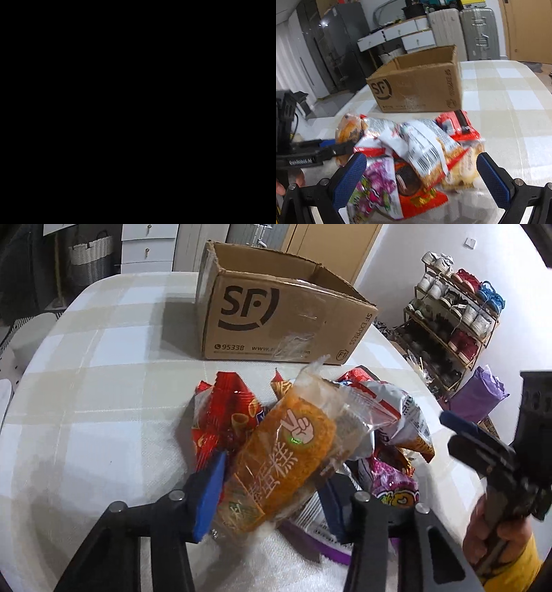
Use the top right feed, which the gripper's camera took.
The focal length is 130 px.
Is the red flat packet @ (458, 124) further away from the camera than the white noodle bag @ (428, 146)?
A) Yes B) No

A

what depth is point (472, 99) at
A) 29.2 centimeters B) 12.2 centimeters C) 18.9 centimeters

A

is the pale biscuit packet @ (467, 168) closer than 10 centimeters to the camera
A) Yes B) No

B

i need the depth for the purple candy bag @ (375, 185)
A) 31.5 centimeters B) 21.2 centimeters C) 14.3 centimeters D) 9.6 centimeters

C

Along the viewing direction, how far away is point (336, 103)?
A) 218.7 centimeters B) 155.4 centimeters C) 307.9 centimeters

A

